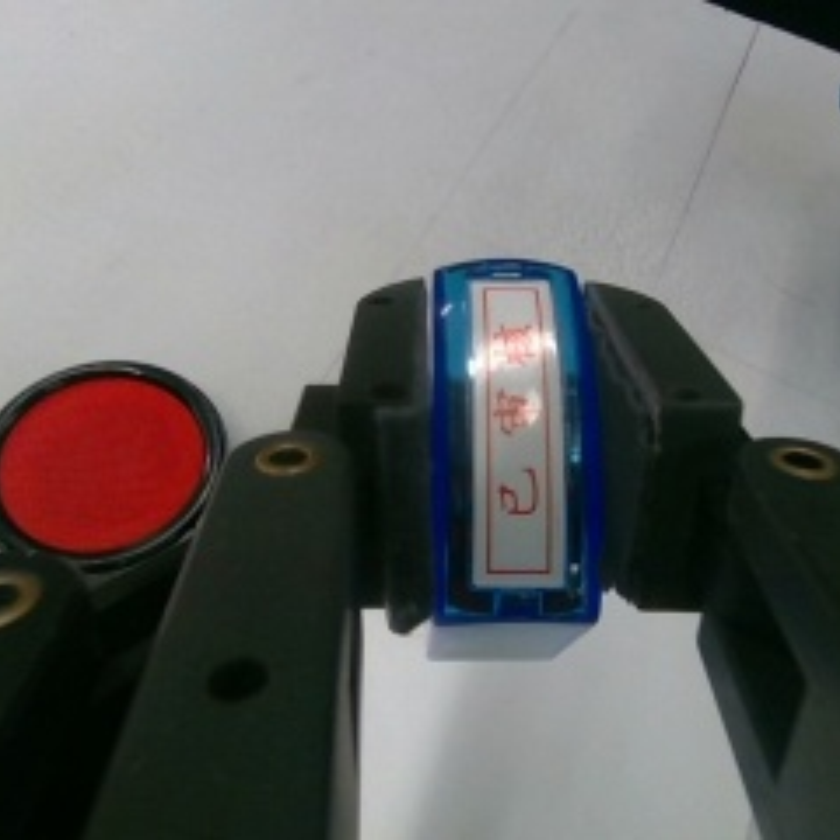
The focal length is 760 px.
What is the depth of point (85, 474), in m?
0.213
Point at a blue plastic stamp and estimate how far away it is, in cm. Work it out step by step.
Pixel: (516, 428)
Edges: (435, 458), (596, 458)
Apparent size = 596 - 435 = 161 px
Real size: about 1.9 cm
Distance from the camera = focal length * real size / apparent size = 760 * 1.9 / 161 = 9.0 cm
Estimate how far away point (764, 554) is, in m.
0.070
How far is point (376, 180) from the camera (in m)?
0.309
